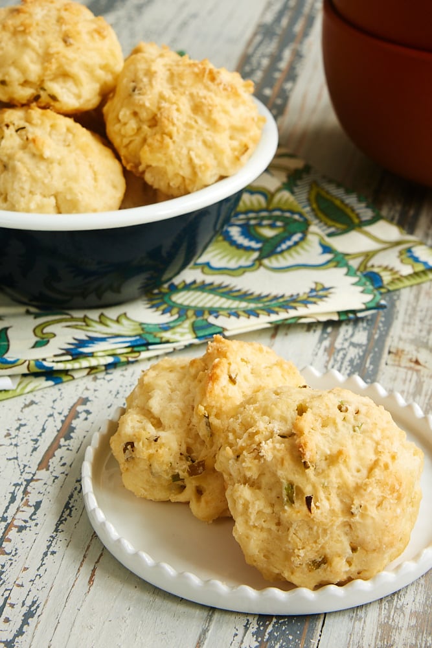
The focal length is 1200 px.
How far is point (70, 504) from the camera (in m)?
0.450
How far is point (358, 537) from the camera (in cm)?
38.6
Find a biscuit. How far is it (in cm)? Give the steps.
Pixel: (319, 485)
Edge pixels: (243, 403), (389, 560)
Size in pixels = sqrt((389 - 243)^2 + (560 - 403)^2) = 214 px
Physical size ≈ 7.0 cm
Distance = focal length * physical size / size in pixels = 1200 * 7.0 / 214 = 39.3 cm
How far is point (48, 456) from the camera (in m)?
0.475
